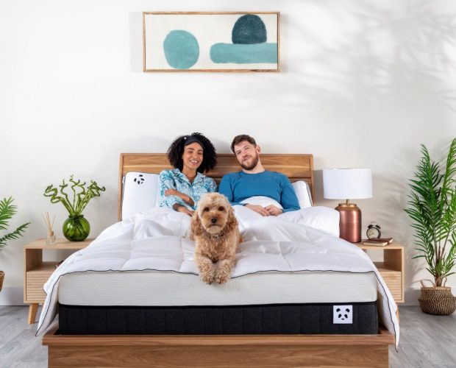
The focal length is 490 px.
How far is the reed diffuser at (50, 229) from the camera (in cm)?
378.9
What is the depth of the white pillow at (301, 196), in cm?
397.3
